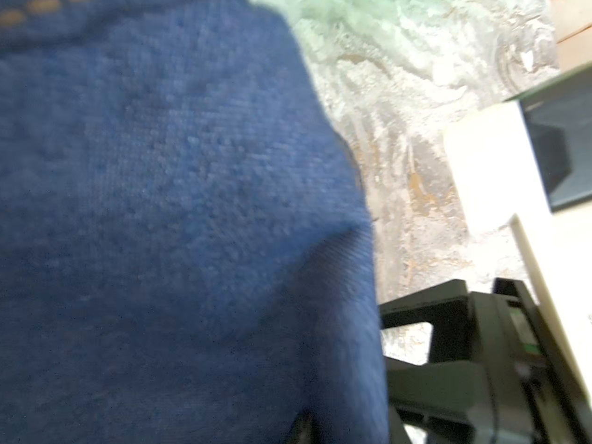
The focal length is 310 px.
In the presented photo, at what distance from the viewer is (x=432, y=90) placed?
0.706 ft

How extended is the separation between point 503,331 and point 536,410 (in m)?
0.029

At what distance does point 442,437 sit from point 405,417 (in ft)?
0.041

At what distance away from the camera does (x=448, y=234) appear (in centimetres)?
21.7

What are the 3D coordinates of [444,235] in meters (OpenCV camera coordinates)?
(0.108, 0.010, 0.214)

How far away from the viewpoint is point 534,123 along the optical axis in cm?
7.2

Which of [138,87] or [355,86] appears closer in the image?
[138,87]

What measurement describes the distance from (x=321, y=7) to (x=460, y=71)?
122mm

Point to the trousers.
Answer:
(125, 229)

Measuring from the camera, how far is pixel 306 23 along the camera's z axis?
0.174m

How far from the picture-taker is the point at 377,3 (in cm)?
19.7

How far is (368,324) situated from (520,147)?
0.061 metres

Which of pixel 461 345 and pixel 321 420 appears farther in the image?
pixel 461 345

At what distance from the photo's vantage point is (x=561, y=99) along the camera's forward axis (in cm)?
6.9

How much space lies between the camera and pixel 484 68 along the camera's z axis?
24.4cm

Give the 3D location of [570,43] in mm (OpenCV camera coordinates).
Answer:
(338, -206, 352)

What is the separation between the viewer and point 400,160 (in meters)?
0.199

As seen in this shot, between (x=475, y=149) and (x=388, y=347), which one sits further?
(x=388, y=347)
